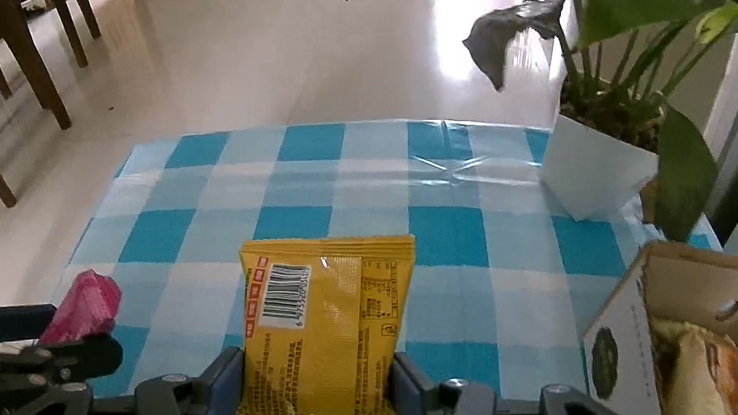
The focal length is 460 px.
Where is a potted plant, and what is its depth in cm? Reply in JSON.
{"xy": [617, 136], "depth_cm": 25.3}
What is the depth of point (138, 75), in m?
1.29
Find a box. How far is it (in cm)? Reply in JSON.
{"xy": [689, 293], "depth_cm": 19.8}
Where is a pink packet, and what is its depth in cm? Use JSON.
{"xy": [92, 302], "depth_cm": 19.9}
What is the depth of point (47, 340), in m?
0.20
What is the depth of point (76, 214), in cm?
86.7
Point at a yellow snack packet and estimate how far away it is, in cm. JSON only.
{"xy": [323, 304], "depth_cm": 14.7}
